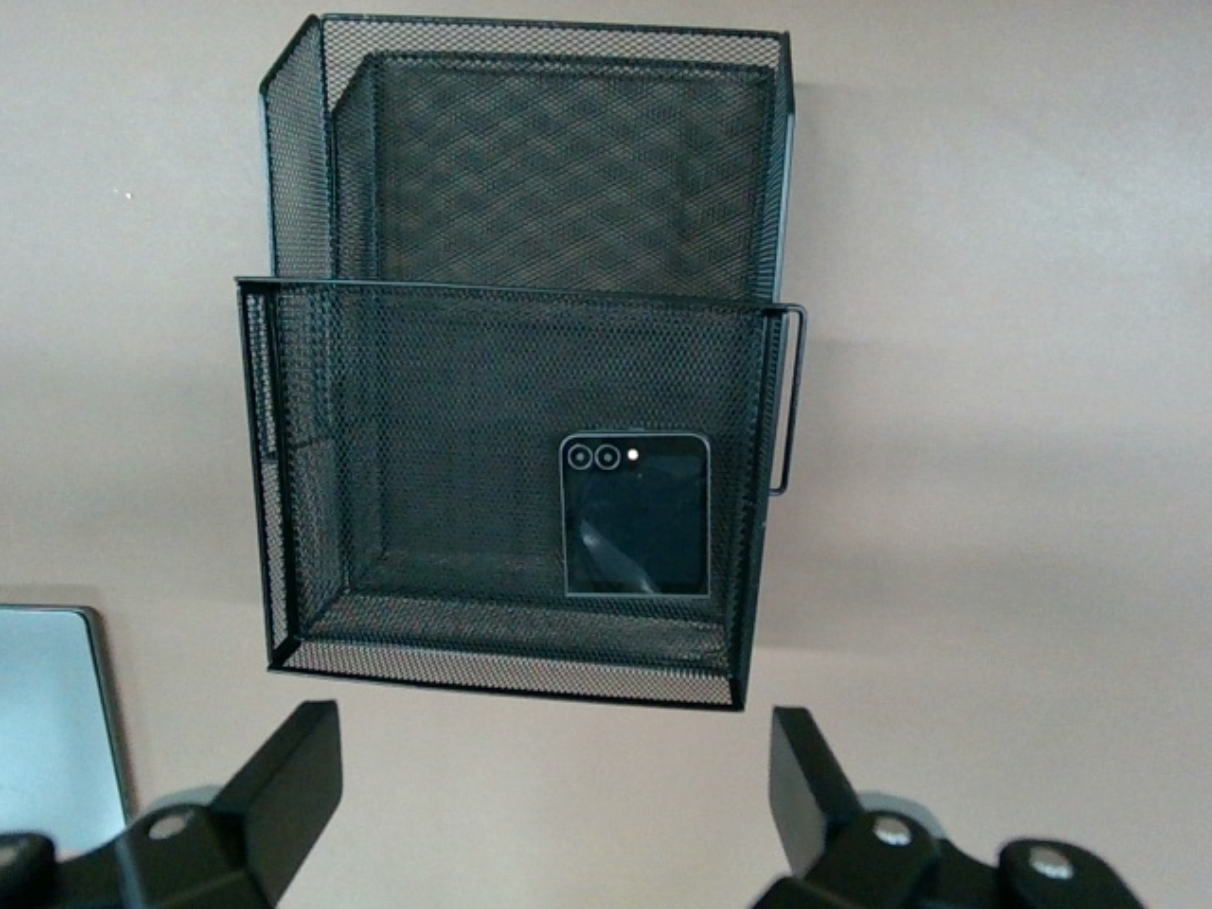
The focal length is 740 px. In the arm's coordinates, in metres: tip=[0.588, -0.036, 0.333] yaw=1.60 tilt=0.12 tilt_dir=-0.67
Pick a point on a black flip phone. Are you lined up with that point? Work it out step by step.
Black flip phone: at (633, 487)
Going straight down, the gripper lands at: (615, 498)
Offset right in the image: about 0.009 m
Offset up in the image: about 0.006 m
Image right, in the arm's axes = (cos(yaw), sin(yaw)) = (cos(1.60), sin(1.60)) = (-0.029, 1.000)
Image up, in the arm's axes = (-sin(yaw), cos(yaw)) = (-1.000, -0.029)
Move = offset right * image right + offset up * image up = 0.009 * (-0.029, 1.000) + 0.006 * (-1.000, -0.029) = (-0.006, 0.009) m
New position = tip + move = (0.588, -0.036) + (-0.006, 0.009) = (0.582, -0.027) m
Distance to move = sqrt((-0.006)^2 + 0.009^2) = 0.011 m
Lined up (within 0.02 m)? 0.011 < 0.02, so yes
